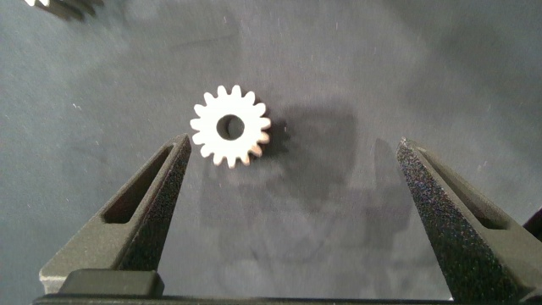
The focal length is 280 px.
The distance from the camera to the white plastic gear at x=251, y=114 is 0.14 m.
